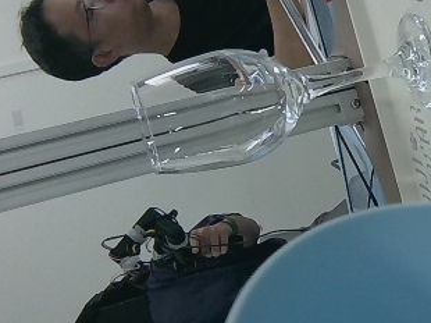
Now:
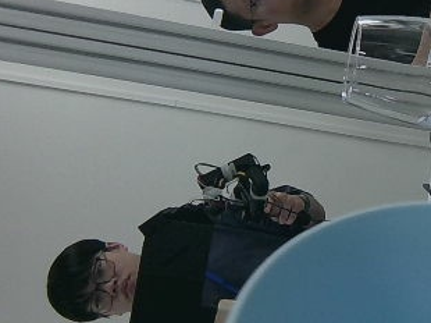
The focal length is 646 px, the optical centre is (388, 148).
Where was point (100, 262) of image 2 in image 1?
out of view
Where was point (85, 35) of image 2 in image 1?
out of view
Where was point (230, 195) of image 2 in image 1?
[150, 255]
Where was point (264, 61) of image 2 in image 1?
[84, 140]
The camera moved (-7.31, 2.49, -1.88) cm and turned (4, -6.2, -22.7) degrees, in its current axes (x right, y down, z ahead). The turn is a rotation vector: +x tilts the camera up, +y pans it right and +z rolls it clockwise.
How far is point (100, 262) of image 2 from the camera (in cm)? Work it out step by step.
Match in image 1: out of view, so can't triangulate
Depth ≈ 164.1 cm
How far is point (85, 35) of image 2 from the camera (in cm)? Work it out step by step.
Match in image 1: out of view, so can't triangulate
Depth ≈ 58.8 cm
